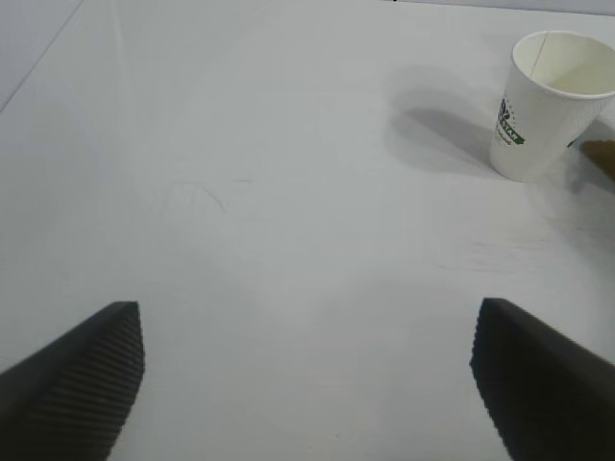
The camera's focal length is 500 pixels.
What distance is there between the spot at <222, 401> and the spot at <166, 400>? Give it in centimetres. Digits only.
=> 4.0
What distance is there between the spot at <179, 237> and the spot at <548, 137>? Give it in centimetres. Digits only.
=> 32.7
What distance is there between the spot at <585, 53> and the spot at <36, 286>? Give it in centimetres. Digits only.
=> 50.1
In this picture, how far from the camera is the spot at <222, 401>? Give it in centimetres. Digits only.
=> 35.7
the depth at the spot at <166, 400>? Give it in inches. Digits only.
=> 14.1
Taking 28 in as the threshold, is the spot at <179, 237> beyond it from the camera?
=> no
